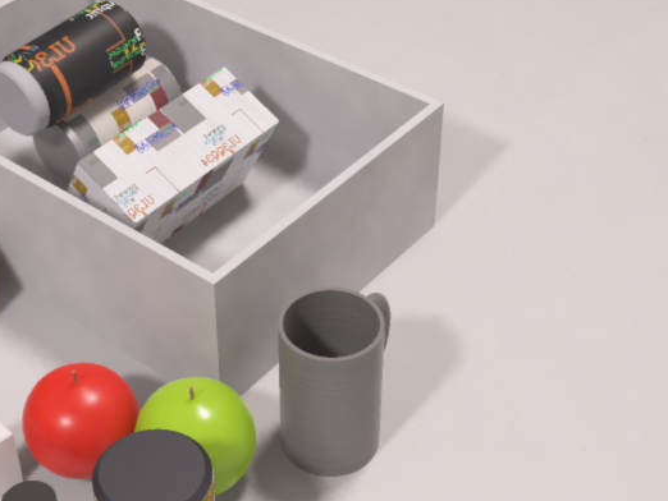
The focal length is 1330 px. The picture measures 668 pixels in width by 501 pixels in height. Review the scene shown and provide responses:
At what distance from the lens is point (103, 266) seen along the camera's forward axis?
0.92 meters

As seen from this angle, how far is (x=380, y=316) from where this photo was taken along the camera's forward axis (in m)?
0.84

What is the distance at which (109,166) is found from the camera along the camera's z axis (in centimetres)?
95.9

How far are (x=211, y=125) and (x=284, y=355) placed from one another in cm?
25.2

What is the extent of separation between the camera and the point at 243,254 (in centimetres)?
86.4

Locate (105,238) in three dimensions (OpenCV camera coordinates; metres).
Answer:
(-0.155, -0.008, 0.896)

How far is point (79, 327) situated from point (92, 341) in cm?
1.9

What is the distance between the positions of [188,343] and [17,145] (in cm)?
34.5

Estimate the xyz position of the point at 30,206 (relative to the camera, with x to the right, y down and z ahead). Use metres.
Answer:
(-0.217, -0.031, 0.939)

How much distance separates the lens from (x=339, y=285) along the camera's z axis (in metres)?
0.98

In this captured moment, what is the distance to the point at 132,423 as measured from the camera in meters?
0.85

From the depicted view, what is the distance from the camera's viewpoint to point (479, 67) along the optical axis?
1257 mm

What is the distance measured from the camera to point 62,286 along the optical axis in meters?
0.97

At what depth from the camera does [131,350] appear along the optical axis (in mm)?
955

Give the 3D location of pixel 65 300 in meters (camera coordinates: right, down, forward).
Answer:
(-0.199, 0.038, 0.979)
